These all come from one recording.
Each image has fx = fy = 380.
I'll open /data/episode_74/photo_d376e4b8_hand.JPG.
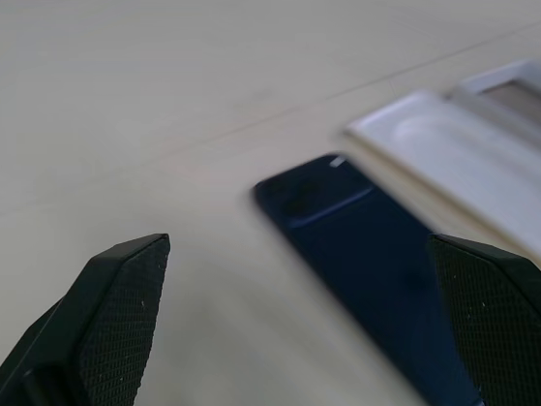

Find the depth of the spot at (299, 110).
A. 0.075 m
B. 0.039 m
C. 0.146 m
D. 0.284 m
D
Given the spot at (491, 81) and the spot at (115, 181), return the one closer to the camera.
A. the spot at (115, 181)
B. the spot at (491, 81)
A
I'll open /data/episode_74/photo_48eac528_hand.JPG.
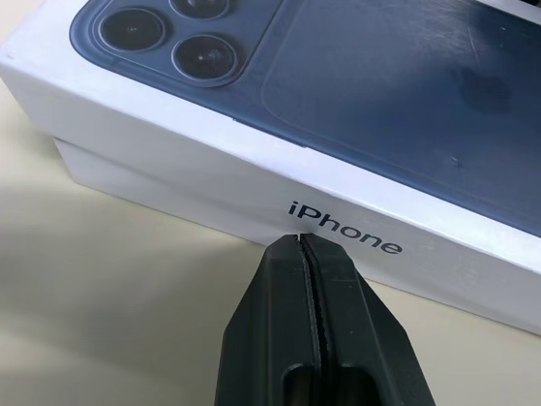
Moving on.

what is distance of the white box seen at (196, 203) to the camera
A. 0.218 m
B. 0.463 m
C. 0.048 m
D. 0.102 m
D
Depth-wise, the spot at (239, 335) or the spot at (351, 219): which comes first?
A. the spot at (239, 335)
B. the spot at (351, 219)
A
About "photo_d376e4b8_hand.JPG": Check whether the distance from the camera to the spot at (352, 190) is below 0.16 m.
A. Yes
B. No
B
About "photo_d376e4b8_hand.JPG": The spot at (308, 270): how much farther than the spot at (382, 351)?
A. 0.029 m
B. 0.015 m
A
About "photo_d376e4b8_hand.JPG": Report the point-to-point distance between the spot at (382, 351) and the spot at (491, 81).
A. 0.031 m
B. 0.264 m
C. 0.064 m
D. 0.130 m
B
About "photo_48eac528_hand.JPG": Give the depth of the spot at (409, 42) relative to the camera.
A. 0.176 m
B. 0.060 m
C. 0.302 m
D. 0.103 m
D
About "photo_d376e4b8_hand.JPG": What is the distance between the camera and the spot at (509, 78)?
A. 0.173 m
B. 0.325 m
B
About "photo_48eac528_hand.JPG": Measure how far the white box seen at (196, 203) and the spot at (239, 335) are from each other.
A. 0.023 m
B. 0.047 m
B
